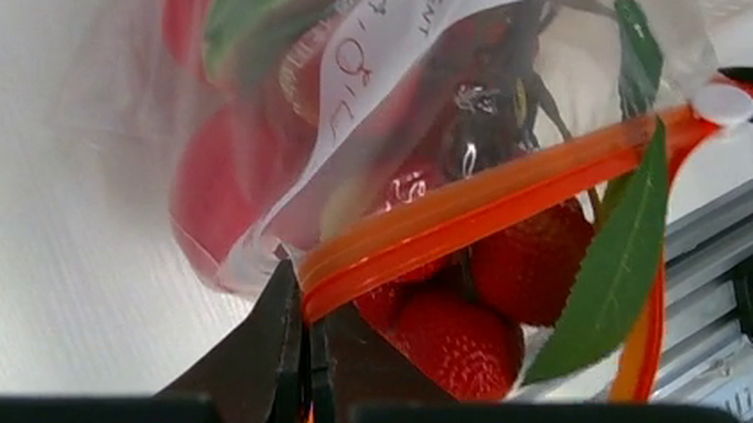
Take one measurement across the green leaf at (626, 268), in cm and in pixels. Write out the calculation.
Physical size ≈ 1.8 cm
Edges: (589, 250), (653, 282)
Size in pixels = √((653 − 589)² + (282 − 250)²) = 72 px
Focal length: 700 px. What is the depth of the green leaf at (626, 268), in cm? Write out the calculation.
Depth = focal length × physical size / size in pixels = 700 × 1.8 / 72 = 17.5 cm
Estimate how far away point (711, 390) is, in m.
0.490
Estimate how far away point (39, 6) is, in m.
0.299
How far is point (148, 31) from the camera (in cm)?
31.8
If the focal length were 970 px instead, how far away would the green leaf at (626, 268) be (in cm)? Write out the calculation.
Depth = focal length × physical size / size in pixels = 970 × 1.8 / 72 = 24.2 cm
